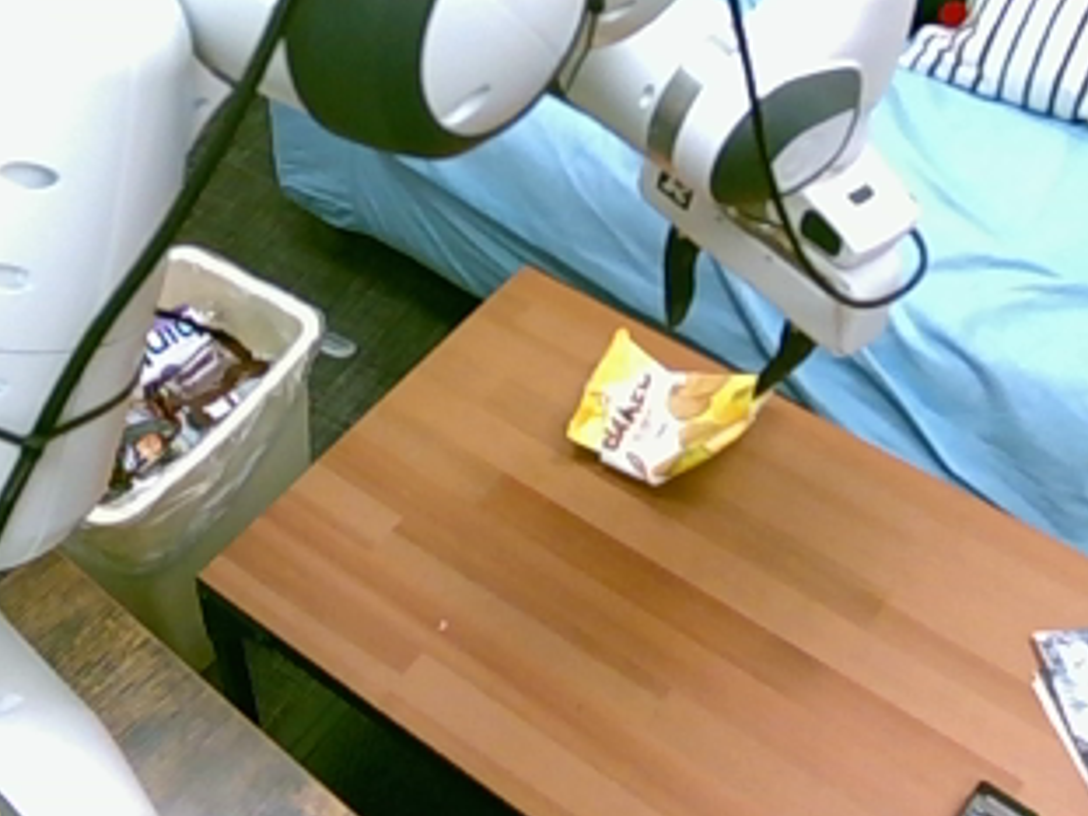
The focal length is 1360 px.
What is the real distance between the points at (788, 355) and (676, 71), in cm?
27.3
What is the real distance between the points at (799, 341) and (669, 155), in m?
0.226
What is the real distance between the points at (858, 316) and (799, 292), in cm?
4.9
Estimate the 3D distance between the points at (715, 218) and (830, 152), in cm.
16.4
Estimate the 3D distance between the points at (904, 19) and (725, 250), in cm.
21.3
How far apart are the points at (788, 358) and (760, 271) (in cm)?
6.9
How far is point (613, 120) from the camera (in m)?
0.772
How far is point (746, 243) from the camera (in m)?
0.902
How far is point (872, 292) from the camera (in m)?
0.837
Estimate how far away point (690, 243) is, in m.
0.961
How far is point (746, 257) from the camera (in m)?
0.908
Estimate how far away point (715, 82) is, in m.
0.719
